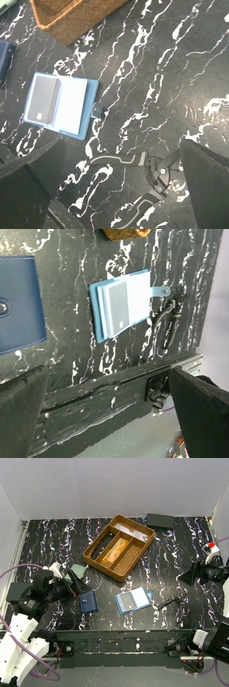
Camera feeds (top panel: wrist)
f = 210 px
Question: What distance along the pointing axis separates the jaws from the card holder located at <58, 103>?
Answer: Approximately 17.5 centimetres

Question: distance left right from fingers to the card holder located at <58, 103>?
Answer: 10.9 centimetres left

